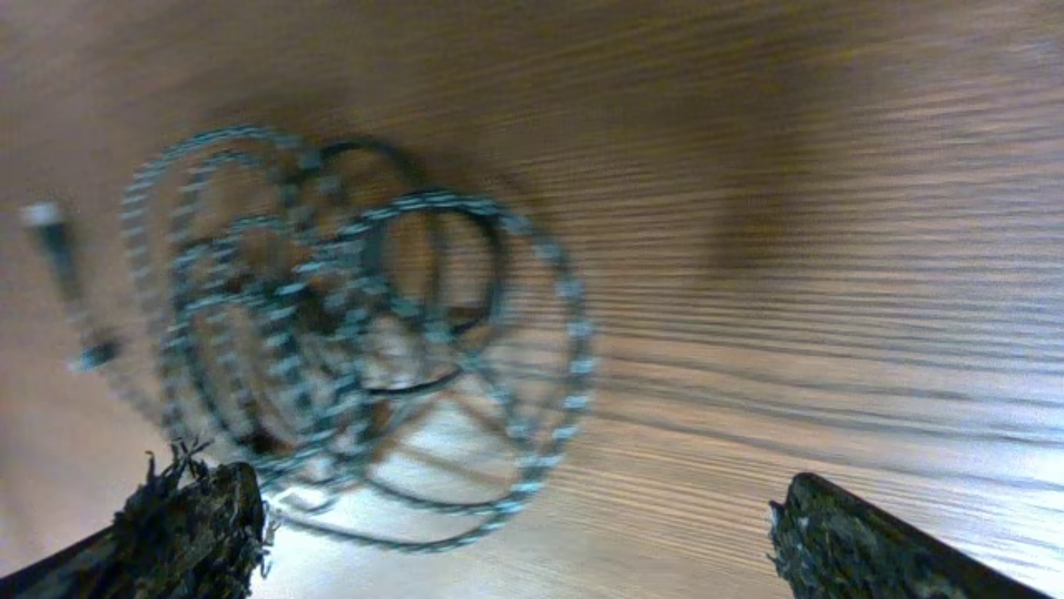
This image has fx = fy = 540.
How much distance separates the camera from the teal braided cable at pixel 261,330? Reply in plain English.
24.3 centimeters.
